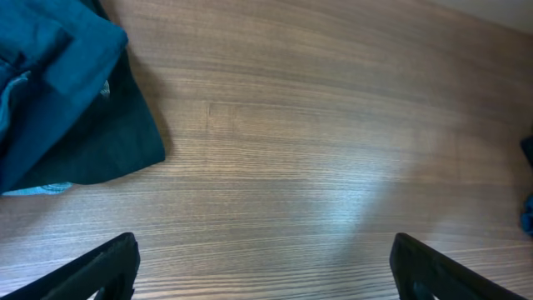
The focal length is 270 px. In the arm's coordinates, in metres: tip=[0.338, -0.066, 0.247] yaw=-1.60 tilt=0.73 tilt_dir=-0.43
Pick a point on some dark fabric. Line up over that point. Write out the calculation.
Dark fabric: at (110, 146)
Where the gripper would land: (196, 217)
Error right in the picture ≈ -0.096 m
Error up in the picture ≈ 0.073 m
Picture right, in the arm's axes = (cos(yaw), sin(yaw)) = (cos(-1.60), sin(-1.60)) = (-0.029, -1.000)
Picture up, in the arm's axes = (-sin(yaw), cos(yaw)) = (1.000, -0.029)
Move = error right × picture right + error up × picture up = -0.096 × (-0.029, -1.000) + 0.073 × (1.000, -0.029) = (0.076, 0.094) m
Target = tip + move = (0.338, -0.066) + (0.076, 0.094) = (0.414, 0.028) m
Distance to move = √(0.076² + 0.094²) = 0.121 m
Already lined up (within 0.02 m)? 0.121 ≥ 0.02, so no
